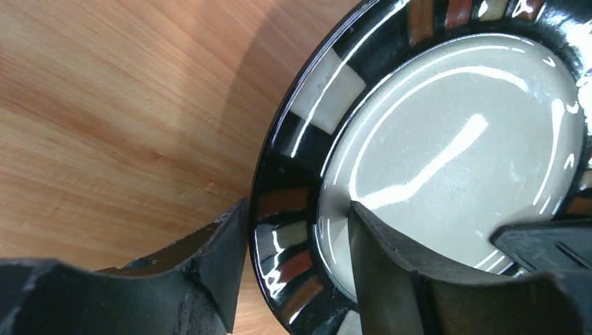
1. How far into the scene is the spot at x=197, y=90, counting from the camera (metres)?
0.127m.
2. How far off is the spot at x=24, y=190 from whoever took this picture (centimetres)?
9.2cm.
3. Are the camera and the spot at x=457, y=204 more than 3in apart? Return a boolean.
True
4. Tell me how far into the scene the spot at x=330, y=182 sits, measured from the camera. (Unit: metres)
0.134m.
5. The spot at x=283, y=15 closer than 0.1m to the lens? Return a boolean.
False
